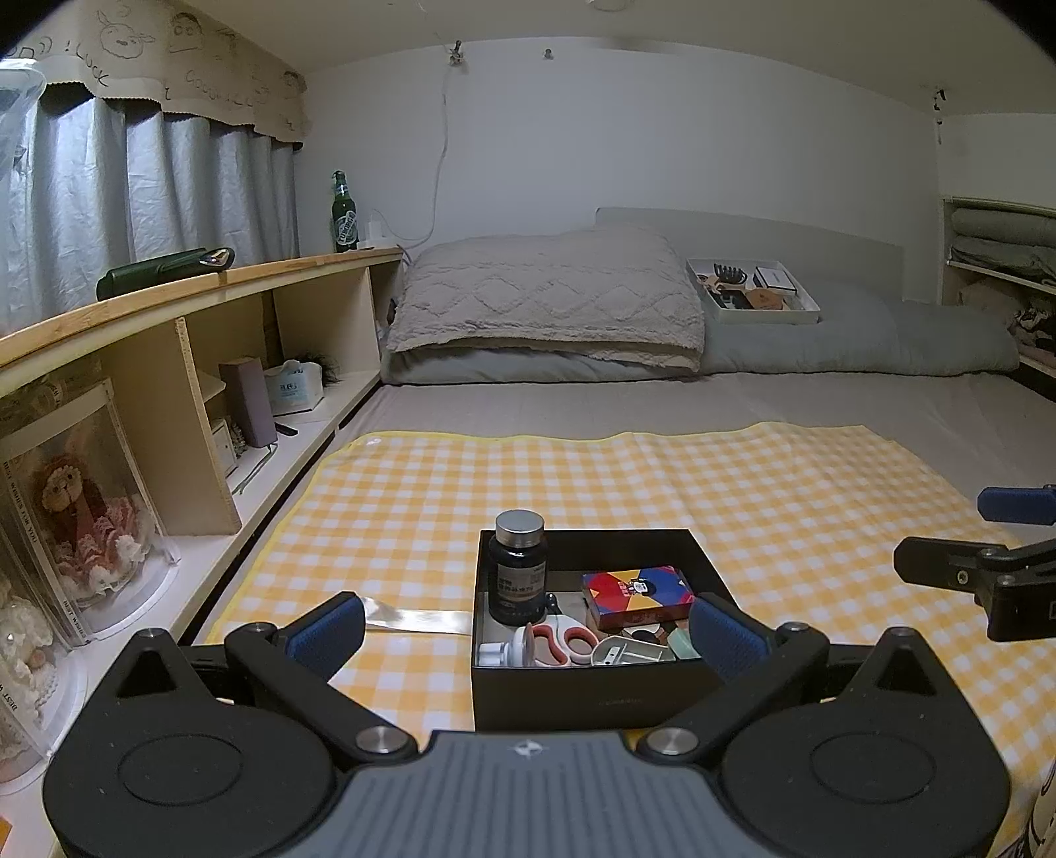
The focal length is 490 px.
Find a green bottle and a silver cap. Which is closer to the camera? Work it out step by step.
Green bottle: at (346, 233), depth ≈ 123.6 cm
Silver cap: at (519, 528), depth ≈ 40.2 cm
Compare the depths: 40.2 < 123.6
Closer: silver cap
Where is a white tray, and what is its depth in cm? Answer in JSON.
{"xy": [701, 266], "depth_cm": 128.2}
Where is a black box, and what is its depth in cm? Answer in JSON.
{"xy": [628, 695], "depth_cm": 30.5}
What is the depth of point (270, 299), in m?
1.023
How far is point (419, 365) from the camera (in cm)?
108.2
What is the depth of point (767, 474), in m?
0.679
